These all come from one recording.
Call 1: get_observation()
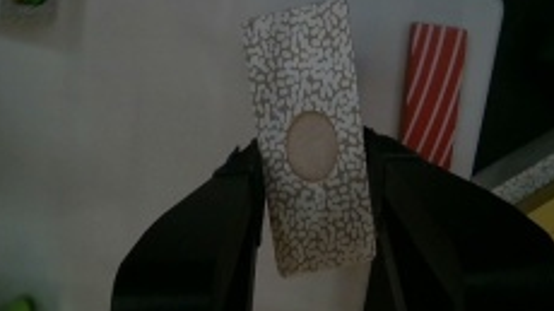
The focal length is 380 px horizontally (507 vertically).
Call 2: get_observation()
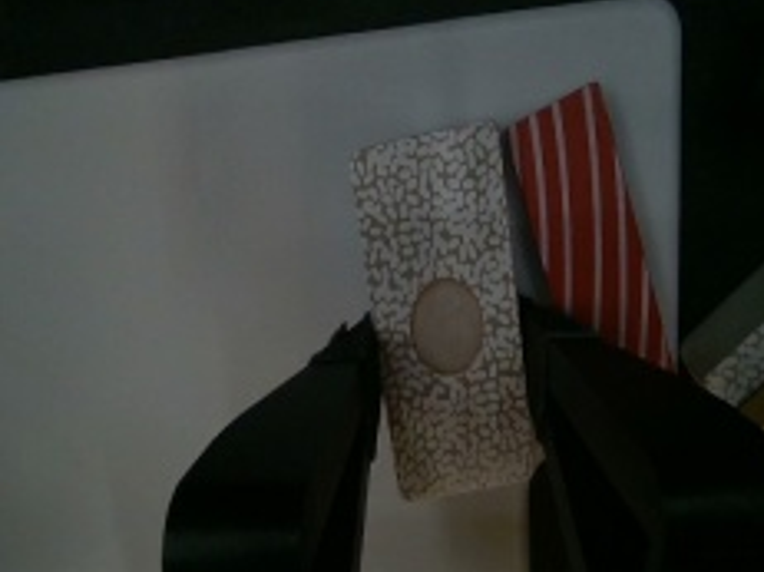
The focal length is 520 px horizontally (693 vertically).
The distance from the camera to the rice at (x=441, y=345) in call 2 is 12.9 cm.
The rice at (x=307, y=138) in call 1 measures 3.5 cm across.
